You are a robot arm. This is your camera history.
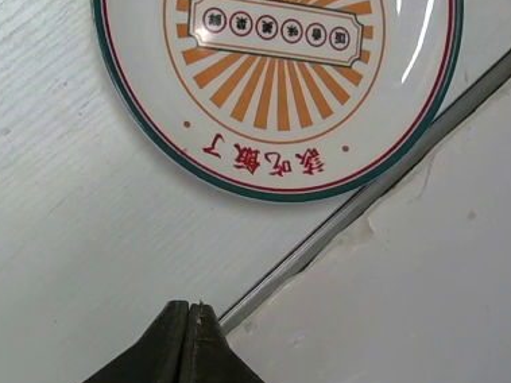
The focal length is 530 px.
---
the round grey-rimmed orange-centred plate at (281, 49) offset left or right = 3.9 centimeters to the right
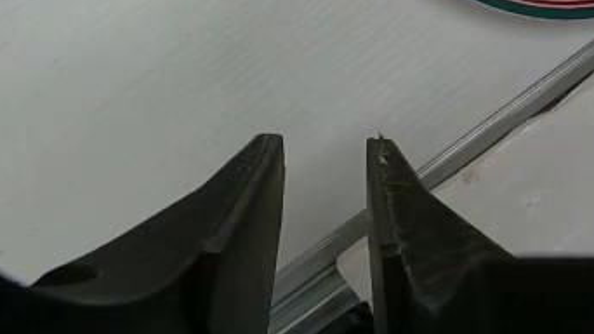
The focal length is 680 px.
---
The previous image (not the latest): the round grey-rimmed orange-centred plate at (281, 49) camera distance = 25.1 centimeters
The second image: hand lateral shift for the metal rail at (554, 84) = 8.4 centimeters to the right
